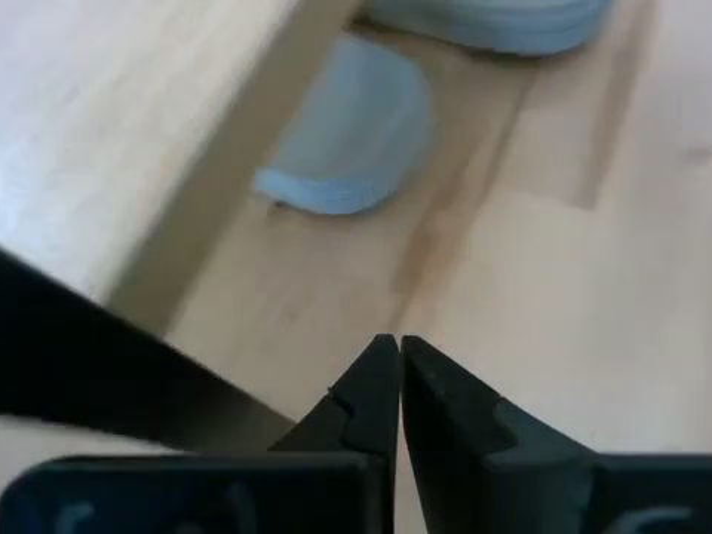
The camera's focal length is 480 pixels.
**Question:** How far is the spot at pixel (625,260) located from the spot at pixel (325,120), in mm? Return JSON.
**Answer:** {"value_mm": 138}

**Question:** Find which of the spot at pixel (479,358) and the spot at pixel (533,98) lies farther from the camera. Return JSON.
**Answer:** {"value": "spot at pixel (533,98)"}

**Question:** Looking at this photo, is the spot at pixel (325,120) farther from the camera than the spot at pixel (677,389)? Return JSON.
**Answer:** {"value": true}

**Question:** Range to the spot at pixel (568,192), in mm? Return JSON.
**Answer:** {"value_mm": 210}

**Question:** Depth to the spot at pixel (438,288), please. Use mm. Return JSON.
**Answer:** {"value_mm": 198}

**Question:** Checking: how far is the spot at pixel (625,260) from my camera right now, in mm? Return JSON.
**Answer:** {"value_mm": 194}

